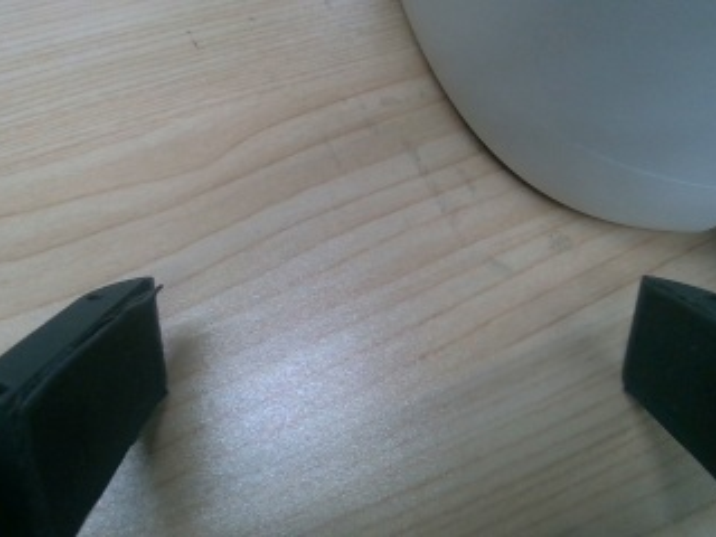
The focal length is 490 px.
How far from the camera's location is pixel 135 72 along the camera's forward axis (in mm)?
133

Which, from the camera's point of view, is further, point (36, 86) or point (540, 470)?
point (36, 86)

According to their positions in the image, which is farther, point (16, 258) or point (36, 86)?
point (36, 86)

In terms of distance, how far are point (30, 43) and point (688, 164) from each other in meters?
0.169

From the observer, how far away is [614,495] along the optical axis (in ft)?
0.292

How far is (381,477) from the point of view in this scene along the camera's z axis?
0.090 metres

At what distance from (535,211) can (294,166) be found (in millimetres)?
58

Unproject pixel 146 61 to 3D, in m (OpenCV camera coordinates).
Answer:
(-0.060, -0.059, 0.135)

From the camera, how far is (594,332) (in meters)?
0.102

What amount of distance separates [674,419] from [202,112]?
0.122m

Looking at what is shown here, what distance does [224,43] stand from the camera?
0.454ft

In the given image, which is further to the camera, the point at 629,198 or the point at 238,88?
the point at 238,88

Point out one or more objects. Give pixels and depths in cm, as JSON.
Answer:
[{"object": "white bin", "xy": [638, 101], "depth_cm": 8.3}]

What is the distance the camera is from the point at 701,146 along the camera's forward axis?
0.084 meters

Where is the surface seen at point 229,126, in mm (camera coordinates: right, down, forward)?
(-33, -37, 124)

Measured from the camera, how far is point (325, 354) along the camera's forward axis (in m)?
0.099

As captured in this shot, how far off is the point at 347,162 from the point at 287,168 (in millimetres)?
15

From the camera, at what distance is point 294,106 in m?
0.128
